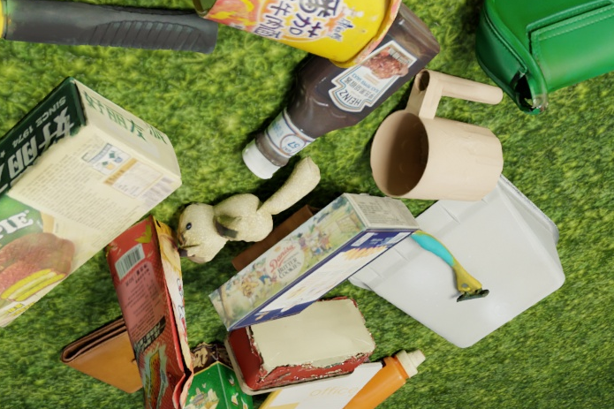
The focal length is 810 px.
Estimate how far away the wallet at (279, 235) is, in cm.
85.6
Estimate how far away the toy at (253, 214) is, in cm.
78.8
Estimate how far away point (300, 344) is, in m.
0.94
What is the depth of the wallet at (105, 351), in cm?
95.3
